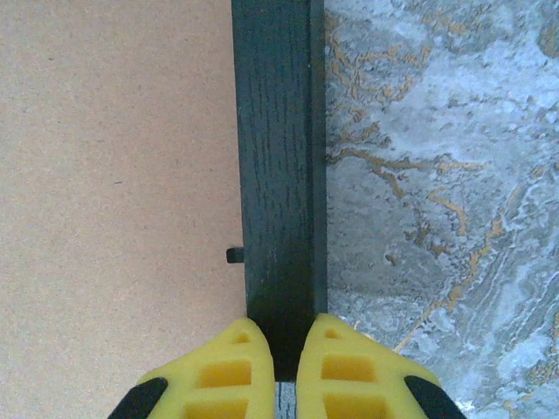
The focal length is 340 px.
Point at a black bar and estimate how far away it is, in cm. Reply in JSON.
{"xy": [278, 35], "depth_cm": 8.2}
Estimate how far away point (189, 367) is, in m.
0.068
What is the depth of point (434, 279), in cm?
10.2
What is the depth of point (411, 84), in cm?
9.4
